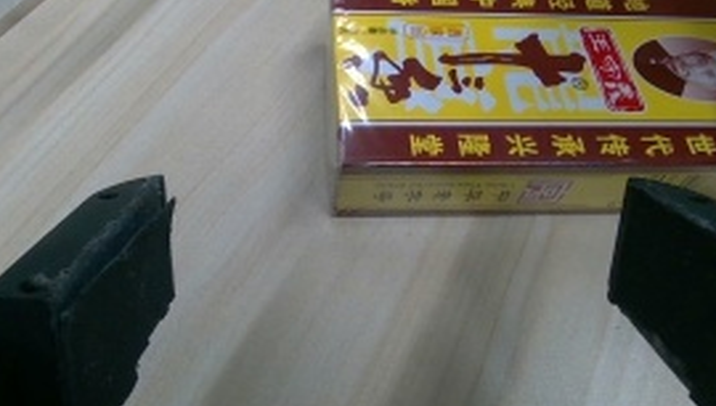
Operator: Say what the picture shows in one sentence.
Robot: The picture shows a packaged box with Chinese lettering on a light wood-grain surface, seen between two dark gripper fingers.
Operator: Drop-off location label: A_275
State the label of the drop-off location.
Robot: The drop-off location is labelled A_275.
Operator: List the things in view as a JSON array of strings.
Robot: ["yellow and dark red box", "pale wood-grain surface", "left gripper finger", "right gripper finger"]
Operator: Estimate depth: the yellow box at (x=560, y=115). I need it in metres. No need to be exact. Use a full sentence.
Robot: Looking through the camera, the yellow box at (x=560, y=115) is about 0.14 m away.
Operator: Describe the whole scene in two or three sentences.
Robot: A yellow and dark red box with Chinese writing lies on a pale surface with a wood grain, at the upper right of the view. It is wrapped in shiny clear film and has a portrait at its right side. Two dark gripper fingers reach in from the lower left and right edges.
